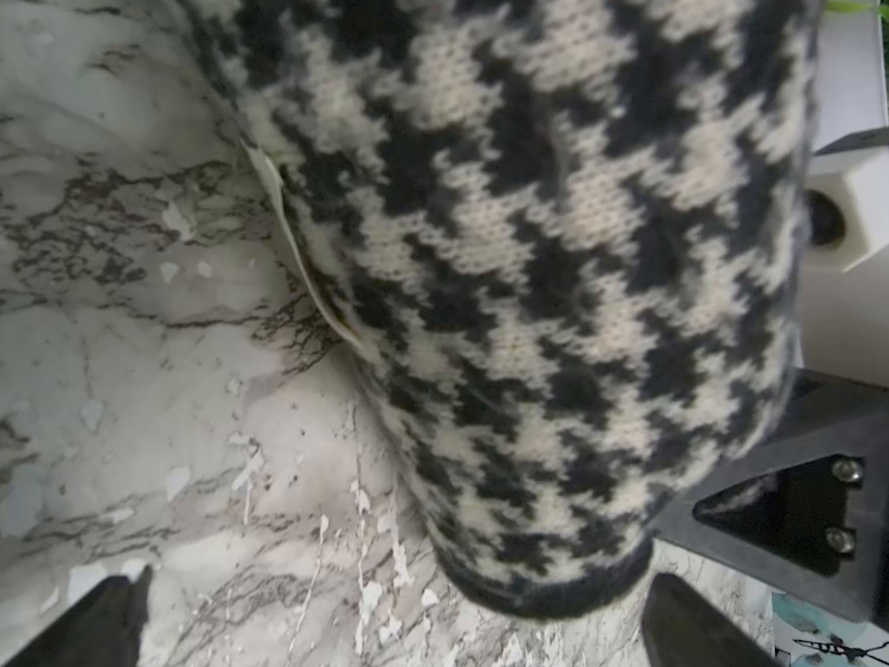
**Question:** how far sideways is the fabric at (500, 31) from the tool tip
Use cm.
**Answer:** Right 1.4 cm

